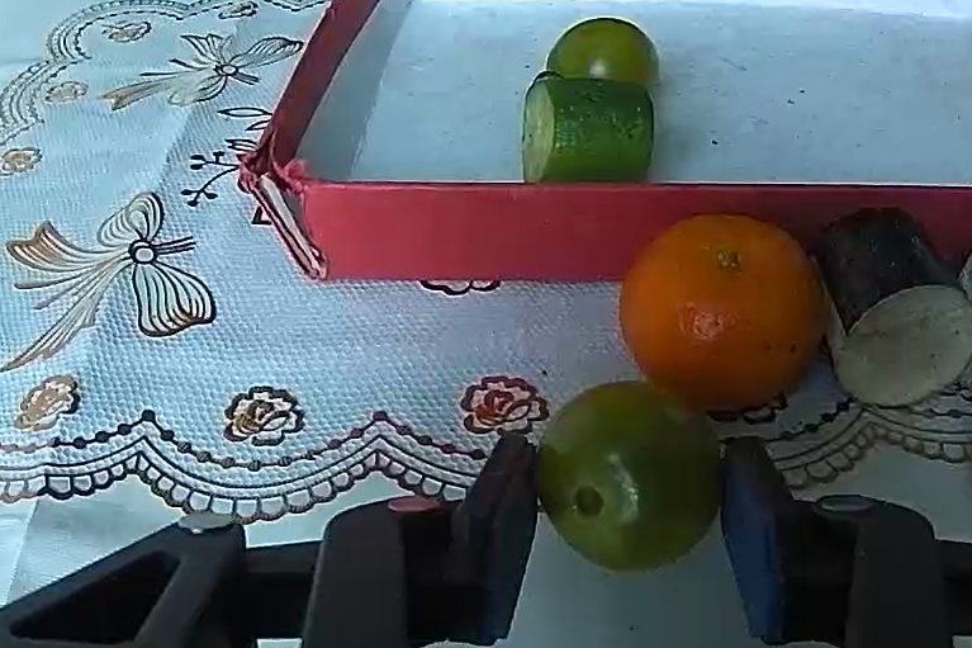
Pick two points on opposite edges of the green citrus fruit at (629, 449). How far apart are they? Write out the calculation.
Physical size ≈ 3.1 cm
Endpoints: (629, 381), (629, 572)
Size in pixels = 572 − 381 = 191 px
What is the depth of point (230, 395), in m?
0.198
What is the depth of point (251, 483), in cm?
17.8
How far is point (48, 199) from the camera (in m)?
0.251
